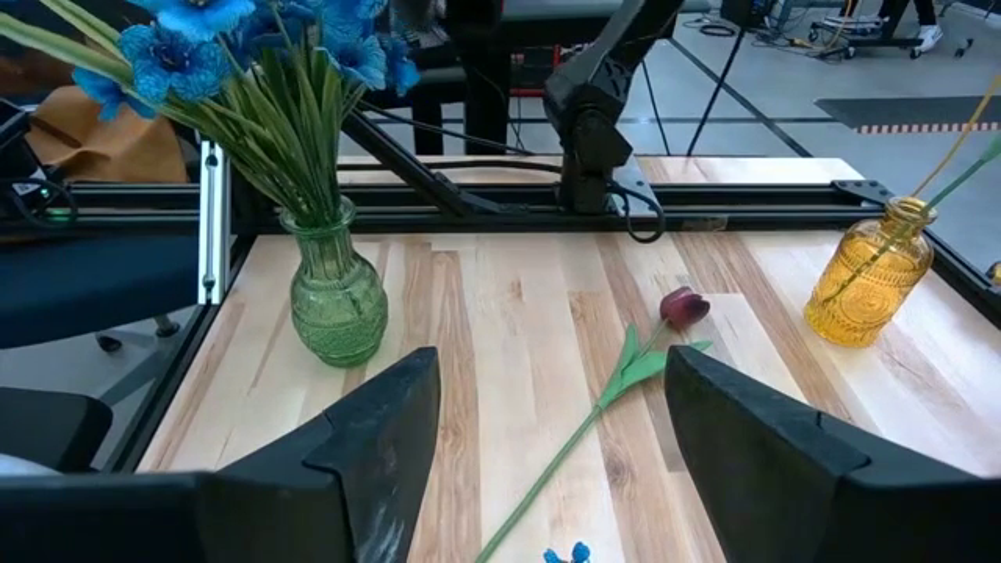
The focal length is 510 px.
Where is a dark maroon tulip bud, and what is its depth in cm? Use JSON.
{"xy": [682, 304], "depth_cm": 44.3}
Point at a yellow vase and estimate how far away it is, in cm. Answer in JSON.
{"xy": [864, 288], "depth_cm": 41.9}
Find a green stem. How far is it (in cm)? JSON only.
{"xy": [502, 532], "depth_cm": 31.7}
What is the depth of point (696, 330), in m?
0.460
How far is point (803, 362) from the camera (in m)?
0.435
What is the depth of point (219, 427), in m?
0.366
